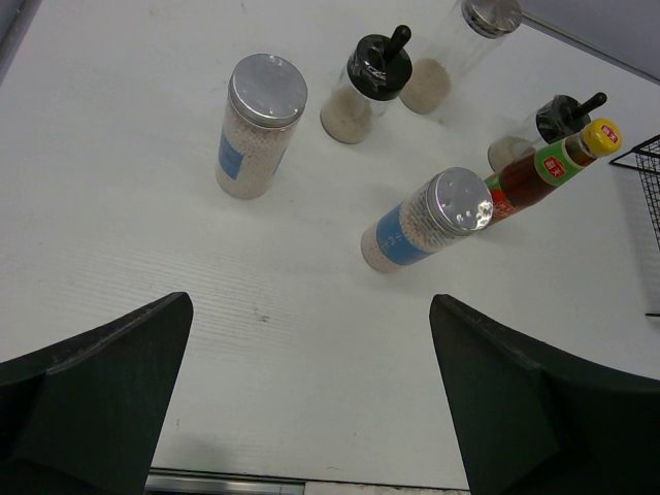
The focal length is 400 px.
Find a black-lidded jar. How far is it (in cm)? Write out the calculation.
Pixel: (376, 72)
Edges: (345, 67), (395, 98)
Size in pixels = √((395 − 345)² + (98 − 67)²) = 59 px
Physical size ≈ 5.7 cm
Distance from the camera = focal length × physical size ÷ size in pixels = 400 × 5.7 ÷ 59 = 38.6 cm
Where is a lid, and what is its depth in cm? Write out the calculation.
Pixel: (266, 87)
Edges: (230, 81), (305, 100)
Size in pixels = √((305 − 230)² + (100 − 81)²) = 77 px
Physical size ≈ 5.4 cm
Distance from the camera = focal length × physical size ÷ size in pixels = 400 × 5.4 ÷ 77 = 28.1 cm
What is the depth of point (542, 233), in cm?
53.9
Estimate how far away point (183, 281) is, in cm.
37.5
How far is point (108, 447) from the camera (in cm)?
9.2
